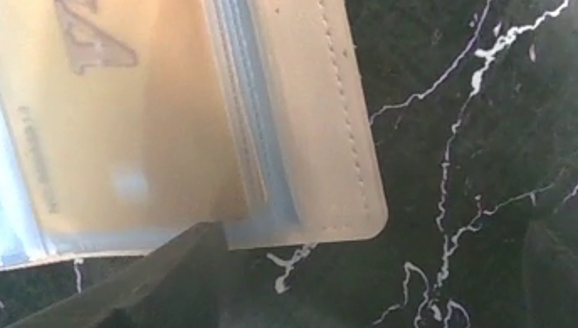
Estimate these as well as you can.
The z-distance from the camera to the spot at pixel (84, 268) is 182 millimetres.
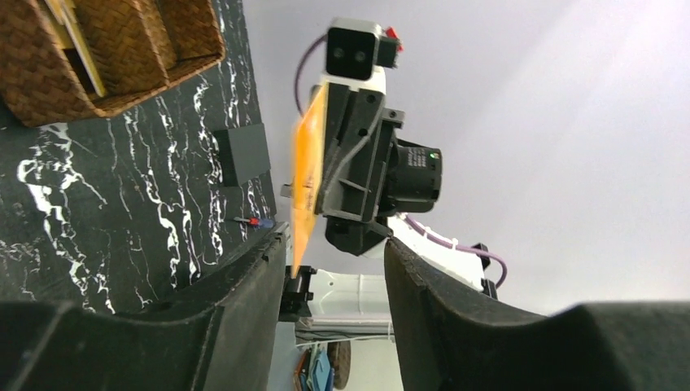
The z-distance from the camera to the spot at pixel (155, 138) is 461 millimetres.
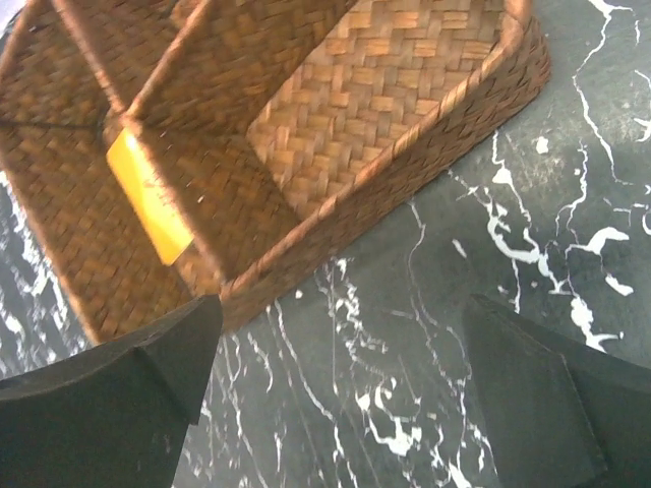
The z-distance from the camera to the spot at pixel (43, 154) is 290 millimetres.
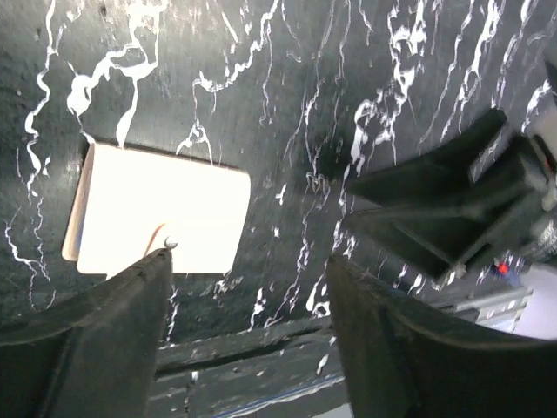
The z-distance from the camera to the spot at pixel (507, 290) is 678 millimetres.
